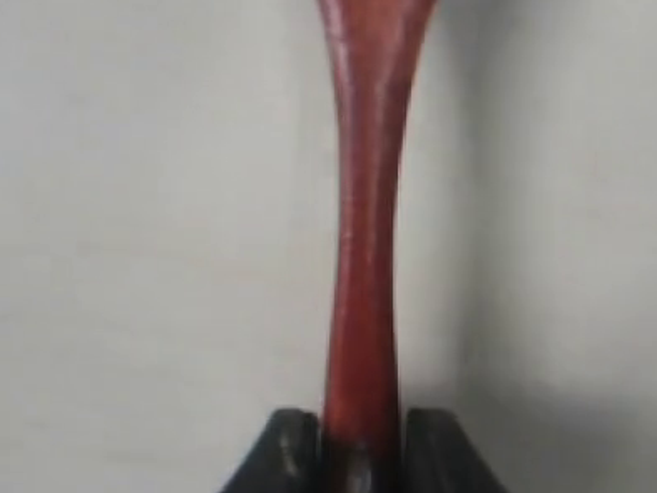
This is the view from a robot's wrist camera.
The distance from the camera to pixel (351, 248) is 4.0 in.
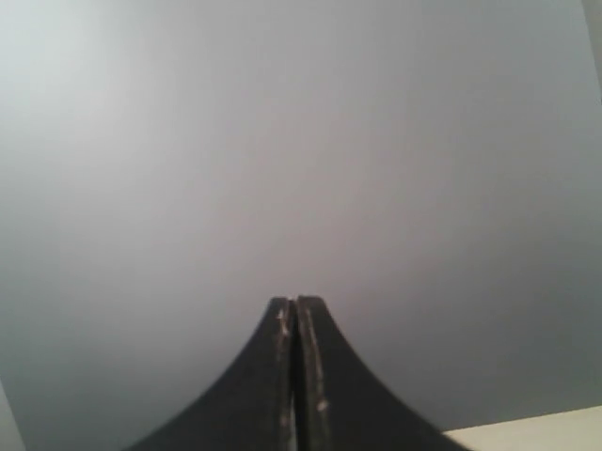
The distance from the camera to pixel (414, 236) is 36.4 in.
